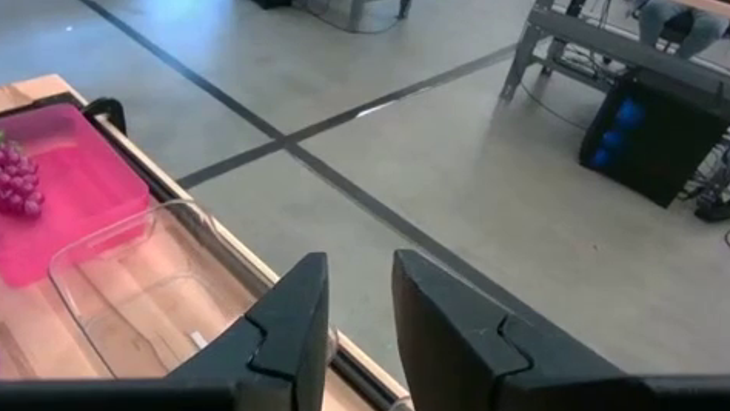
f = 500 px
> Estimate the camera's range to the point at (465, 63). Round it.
It's 336 centimeters away.
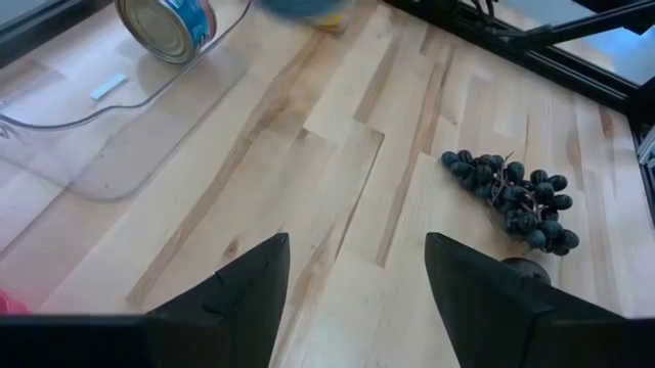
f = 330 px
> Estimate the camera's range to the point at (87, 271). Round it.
It's 24 centimeters away.
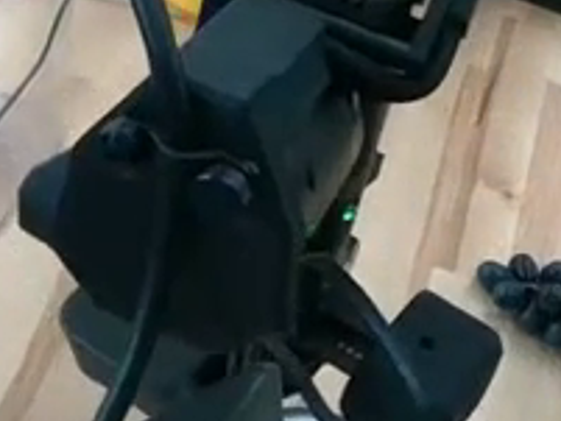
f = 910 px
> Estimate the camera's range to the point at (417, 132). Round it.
It's 59 centimeters away.
